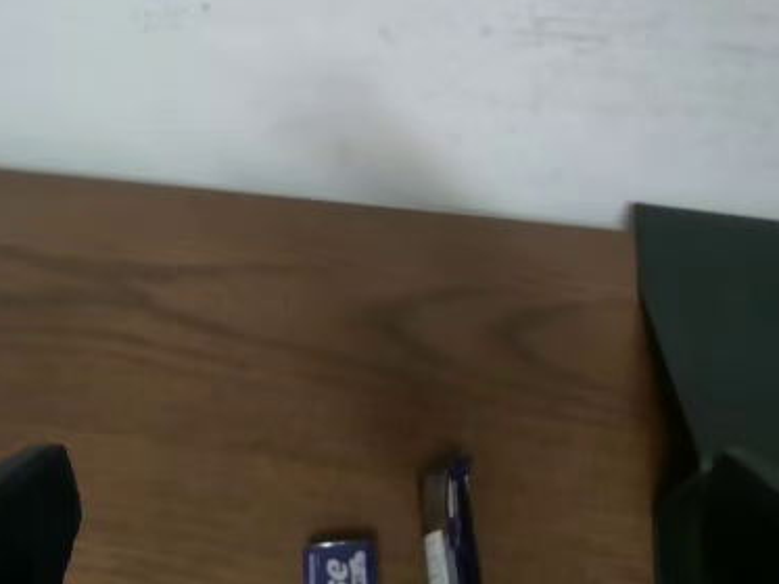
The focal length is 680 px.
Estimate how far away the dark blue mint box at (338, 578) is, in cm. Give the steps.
Physical size: about 3.7 cm
Endpoints: (305, 578), (374, 578)
Apparent size = 374 - 305 = 69 px
Depth = focal length * physical size / apparent size = 680 * 3.7 / 69 = 36.5 cm
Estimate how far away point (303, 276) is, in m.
0.50
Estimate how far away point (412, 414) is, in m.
0.44
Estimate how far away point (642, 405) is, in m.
0.44
